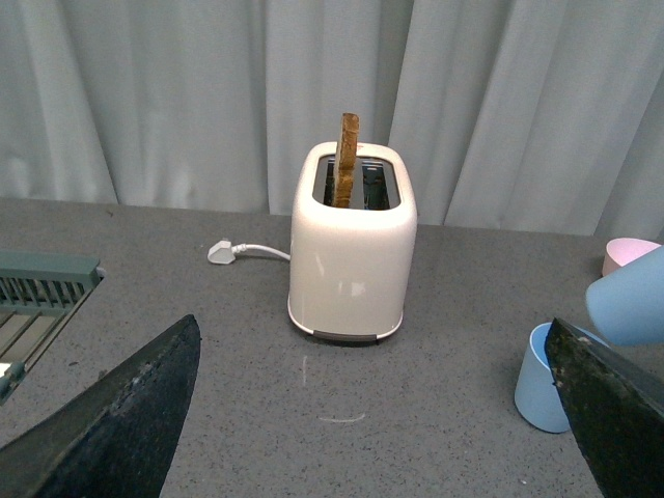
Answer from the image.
Q: lateral offset of the standing cup at (541, 378) from the end effector's fingertips. It's 179 mm right.
Project the fingertip-to-standing cup at (541, 378) vector onto the approach axis: how long is it? Estimated 187 mm.
